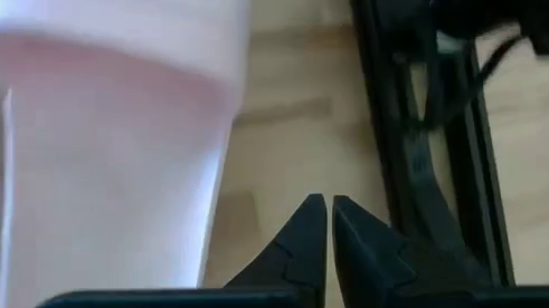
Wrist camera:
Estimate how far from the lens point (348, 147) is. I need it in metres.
0.223 m.
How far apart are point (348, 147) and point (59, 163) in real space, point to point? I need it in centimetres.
15.2 cm.
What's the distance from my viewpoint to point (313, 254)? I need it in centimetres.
6.8 cm.
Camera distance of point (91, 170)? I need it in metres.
0.178 m.
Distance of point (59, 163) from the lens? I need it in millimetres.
175 mm.
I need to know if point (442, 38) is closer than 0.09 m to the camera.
No.
